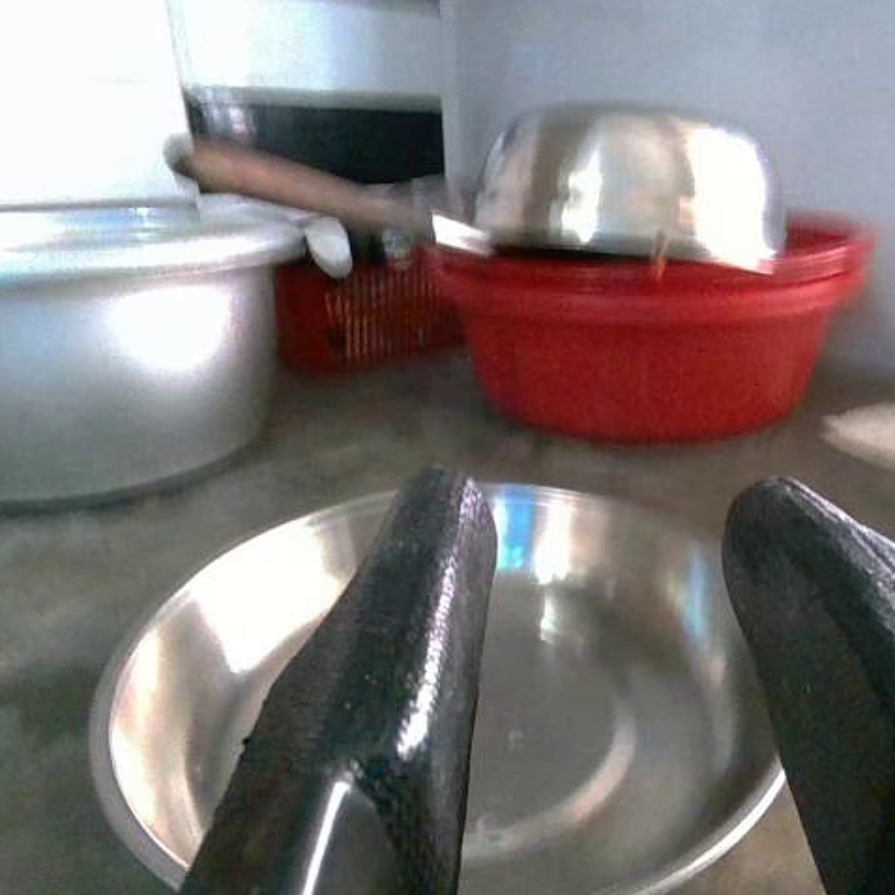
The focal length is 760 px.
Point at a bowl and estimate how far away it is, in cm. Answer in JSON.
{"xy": [714, 193], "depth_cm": 40.8}
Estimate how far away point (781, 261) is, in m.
0.382
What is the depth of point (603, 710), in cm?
22.6
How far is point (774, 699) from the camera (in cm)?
8.4
